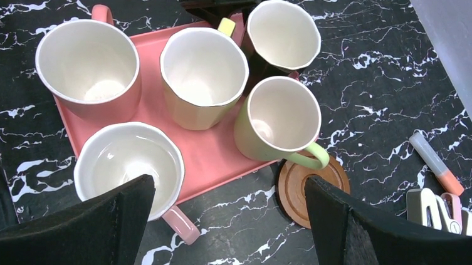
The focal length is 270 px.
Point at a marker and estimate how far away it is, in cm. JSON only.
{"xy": [445, 176], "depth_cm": 43.0}
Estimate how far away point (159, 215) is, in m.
0.21
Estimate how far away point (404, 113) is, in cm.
45.8
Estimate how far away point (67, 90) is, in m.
0.26
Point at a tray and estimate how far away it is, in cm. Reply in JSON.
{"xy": [216, 164], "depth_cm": 35.0}
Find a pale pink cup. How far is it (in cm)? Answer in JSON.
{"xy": [87, 61], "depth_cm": 27.3}
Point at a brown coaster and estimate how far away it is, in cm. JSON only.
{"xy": [293, 175], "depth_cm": 36.7}
